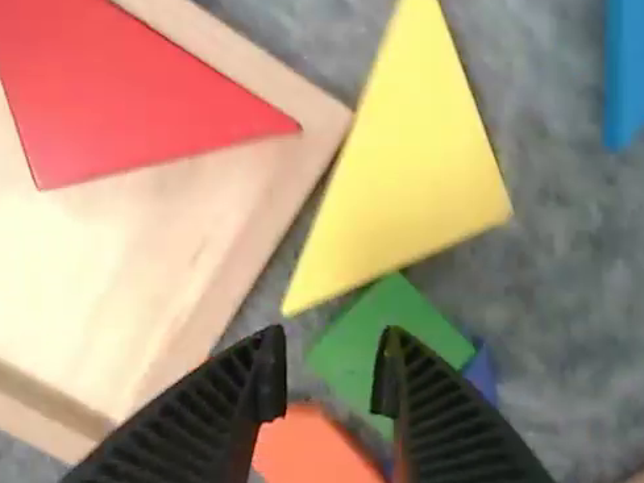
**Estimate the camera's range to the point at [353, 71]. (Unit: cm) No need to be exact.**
Roughly 16 cm.

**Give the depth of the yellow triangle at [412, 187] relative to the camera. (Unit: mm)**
Approximately 157 mm.

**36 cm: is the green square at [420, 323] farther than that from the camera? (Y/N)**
N

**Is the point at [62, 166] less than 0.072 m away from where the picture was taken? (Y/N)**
N

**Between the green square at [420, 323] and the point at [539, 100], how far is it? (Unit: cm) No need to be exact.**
approx 7 cm

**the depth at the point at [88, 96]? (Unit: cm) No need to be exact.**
15 cm or so.

